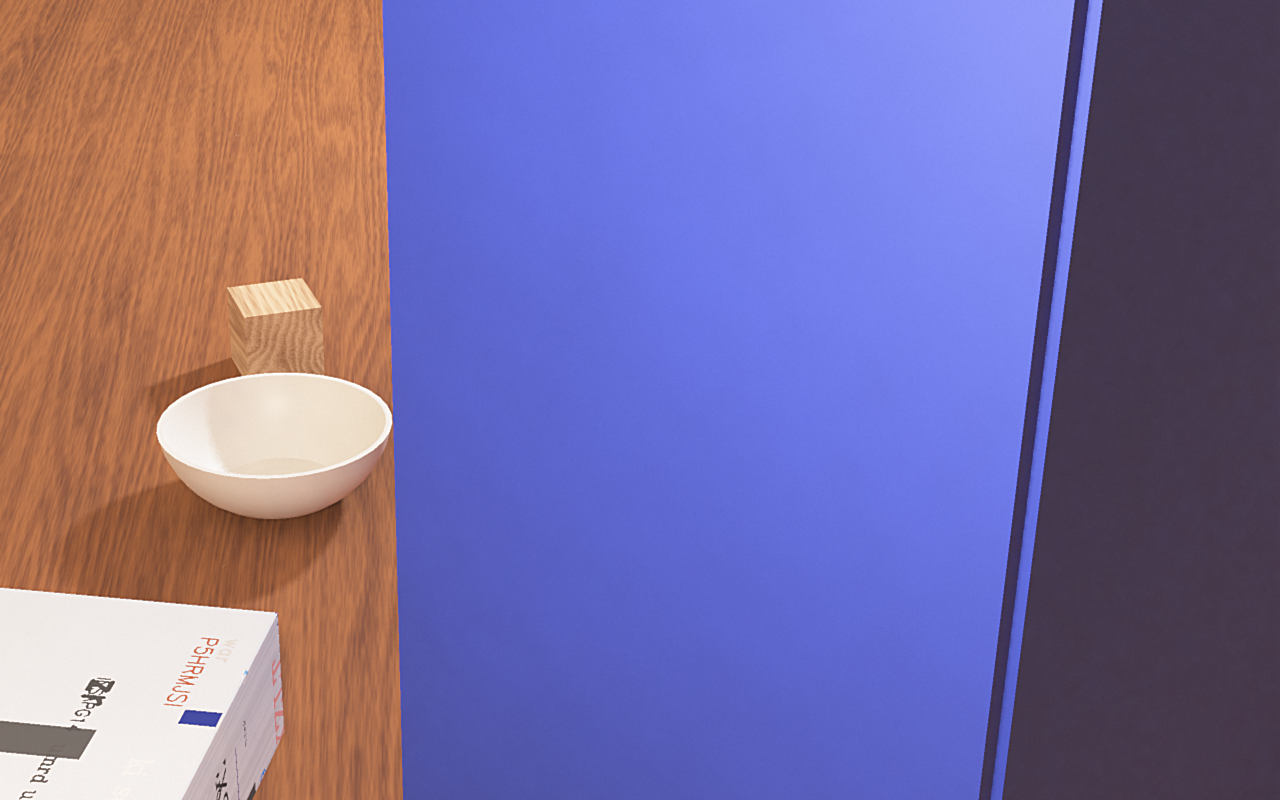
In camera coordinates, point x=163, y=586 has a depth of 105 cm.
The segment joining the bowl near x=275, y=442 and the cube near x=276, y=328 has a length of 10 cm.
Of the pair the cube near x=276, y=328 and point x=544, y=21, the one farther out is the cube near x=276, y=328.
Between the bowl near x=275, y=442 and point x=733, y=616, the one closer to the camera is point x=733, y=616.
